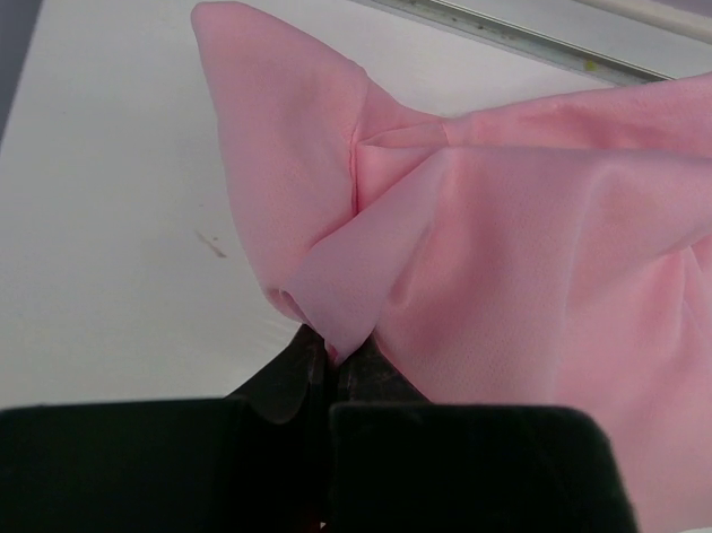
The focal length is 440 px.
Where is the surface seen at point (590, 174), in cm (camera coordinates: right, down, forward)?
(8.4, -3.3, 15.7)

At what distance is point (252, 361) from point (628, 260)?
16.9 centimetres

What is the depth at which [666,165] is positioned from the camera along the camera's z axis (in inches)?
6.28

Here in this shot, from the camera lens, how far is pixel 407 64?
0.666 ft

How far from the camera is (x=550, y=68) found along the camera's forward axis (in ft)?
0.64

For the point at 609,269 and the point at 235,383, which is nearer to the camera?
the point at 609,269

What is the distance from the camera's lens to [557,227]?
15.5 centimetres

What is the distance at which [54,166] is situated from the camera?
22.6cm

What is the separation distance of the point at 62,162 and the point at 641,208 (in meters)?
0.26

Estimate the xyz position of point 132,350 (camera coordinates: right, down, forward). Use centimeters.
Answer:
(-11.4, 4.3, 22.4)

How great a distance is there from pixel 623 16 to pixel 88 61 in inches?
9.88

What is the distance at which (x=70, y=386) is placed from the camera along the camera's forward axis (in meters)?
0.23

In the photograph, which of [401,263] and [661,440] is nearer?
[401,263]

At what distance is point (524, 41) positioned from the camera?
0.20m

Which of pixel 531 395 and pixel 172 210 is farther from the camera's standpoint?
pixel 172 210

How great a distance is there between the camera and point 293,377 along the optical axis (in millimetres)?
89

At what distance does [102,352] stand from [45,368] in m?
0.03
